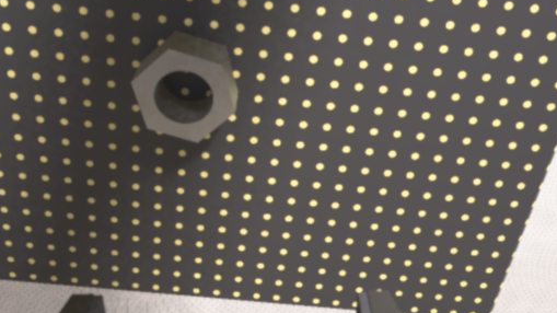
<question>Is the nut inside 5cm of the manipulator's finger tips? Answer yes or no.</question>
<answer>no</answer>
